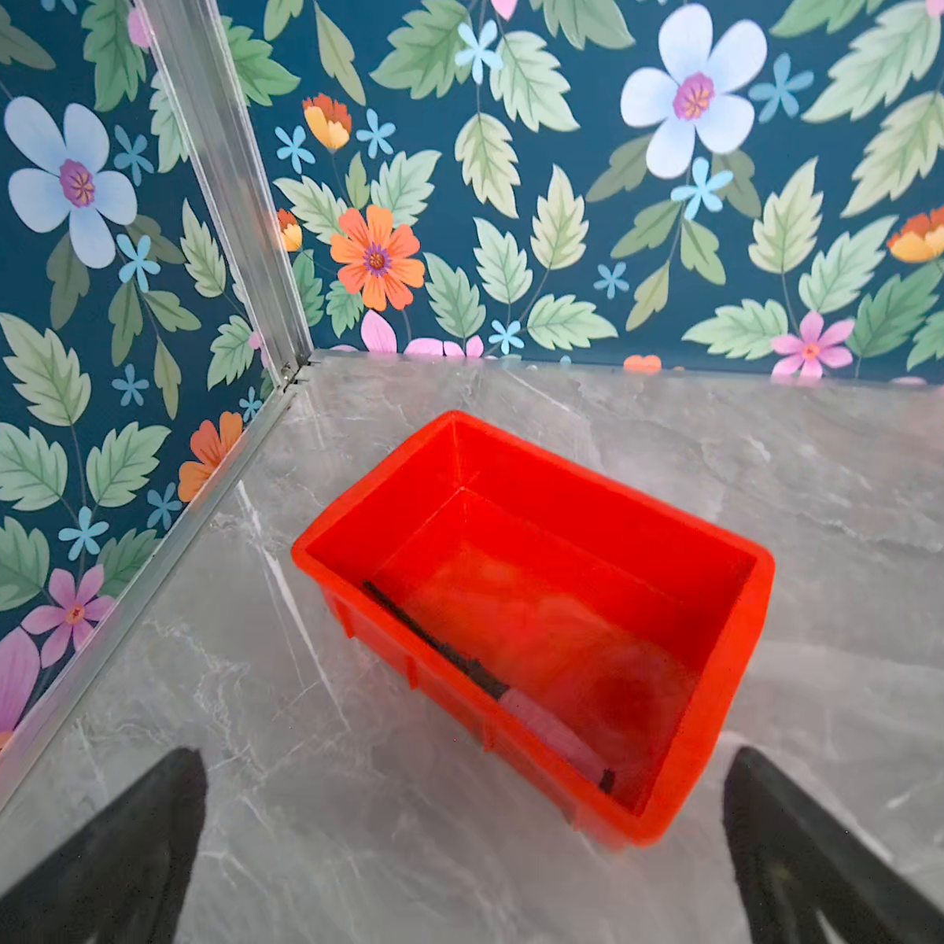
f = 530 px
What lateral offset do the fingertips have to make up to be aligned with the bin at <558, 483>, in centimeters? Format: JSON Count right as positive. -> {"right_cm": 4}
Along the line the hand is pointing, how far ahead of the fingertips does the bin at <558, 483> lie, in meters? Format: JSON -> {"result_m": 0.20}
